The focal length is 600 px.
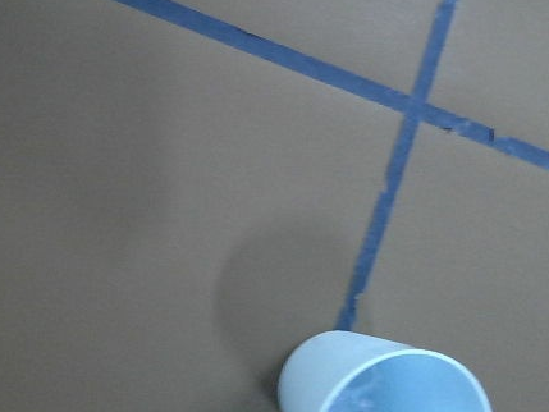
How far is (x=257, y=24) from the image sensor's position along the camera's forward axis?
11.54 inches

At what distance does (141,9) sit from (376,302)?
185 mm

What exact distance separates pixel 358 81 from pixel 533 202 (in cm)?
12.0

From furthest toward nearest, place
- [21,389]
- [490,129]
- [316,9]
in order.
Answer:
[490,129] > [316,9] > [21,389]

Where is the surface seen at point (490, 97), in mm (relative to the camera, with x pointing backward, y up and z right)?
(-324, 58, 117)

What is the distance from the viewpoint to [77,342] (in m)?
0.274

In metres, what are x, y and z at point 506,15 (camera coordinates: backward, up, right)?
(-0.326, 0.103, 0.125)

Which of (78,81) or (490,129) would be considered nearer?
(78,81)

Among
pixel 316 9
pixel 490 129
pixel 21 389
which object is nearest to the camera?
pixel 21 389

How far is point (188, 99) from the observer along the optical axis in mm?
285

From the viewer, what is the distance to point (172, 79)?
284 millimetres

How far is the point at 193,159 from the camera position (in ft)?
0.938

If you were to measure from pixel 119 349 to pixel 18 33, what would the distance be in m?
0.151

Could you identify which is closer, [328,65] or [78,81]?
[78,81]

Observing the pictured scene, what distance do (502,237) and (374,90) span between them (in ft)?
0.353

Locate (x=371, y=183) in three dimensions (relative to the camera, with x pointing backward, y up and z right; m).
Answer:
(-0.308, 0.012, 0.050)

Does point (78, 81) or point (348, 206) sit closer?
point (78, 81)

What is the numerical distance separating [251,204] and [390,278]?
0.275ft

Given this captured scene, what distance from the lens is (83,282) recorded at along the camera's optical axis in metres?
0.274

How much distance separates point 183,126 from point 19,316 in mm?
115

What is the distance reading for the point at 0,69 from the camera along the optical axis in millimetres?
266

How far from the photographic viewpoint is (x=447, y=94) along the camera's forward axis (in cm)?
31.8

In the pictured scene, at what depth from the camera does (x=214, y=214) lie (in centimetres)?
28.9
